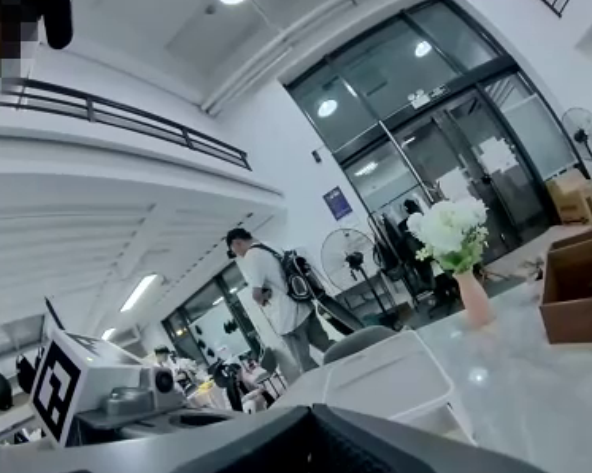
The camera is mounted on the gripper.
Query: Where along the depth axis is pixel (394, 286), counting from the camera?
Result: Its depth is about 3.18 m.
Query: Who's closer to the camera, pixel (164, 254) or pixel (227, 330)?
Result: Pixel (164, 254) is the nearer one.
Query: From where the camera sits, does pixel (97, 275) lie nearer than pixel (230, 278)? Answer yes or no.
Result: Yes
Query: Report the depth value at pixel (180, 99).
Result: 3.81 m, roughly.
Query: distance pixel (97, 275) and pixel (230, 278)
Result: 2.42 m or so.
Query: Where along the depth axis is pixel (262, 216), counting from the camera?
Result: Around 3.97 m.
